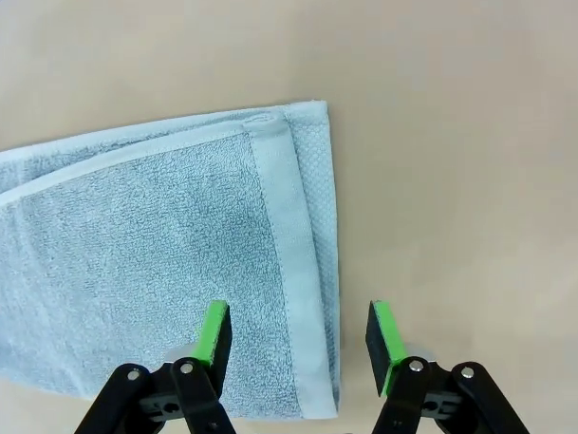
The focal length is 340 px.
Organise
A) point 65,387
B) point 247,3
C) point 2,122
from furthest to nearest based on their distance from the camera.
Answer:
point 65,387, point 2,122, point 247,3

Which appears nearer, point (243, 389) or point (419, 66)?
point (419, 66)

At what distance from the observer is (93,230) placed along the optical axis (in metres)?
0.173

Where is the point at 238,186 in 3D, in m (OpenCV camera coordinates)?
(-0.024, -0.014, 0.160)

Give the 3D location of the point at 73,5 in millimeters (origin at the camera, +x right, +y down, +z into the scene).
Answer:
(-126, -124, 145)

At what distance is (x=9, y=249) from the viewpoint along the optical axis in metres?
0.185

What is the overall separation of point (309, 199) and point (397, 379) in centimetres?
9.1

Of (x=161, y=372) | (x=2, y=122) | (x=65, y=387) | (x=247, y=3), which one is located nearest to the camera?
(x=161, y=372)

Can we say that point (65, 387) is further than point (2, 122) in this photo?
Yes

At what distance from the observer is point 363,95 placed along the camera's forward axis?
0.148 meters

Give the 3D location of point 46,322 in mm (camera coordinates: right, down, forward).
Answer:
(-176, 75, 197)

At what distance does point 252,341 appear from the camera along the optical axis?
0.592 feet

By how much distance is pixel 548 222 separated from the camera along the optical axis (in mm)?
153

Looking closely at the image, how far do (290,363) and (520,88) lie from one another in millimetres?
193

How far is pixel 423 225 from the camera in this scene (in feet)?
0.525

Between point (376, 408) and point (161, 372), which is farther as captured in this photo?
point (376, 408)

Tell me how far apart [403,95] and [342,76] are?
0.098 ft

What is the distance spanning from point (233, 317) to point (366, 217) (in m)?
0.087

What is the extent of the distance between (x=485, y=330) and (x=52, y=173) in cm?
27.0

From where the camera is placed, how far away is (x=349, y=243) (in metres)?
0.165

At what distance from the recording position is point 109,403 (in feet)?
0.276

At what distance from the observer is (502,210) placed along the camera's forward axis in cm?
15.4

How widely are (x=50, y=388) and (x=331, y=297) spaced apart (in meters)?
0.256
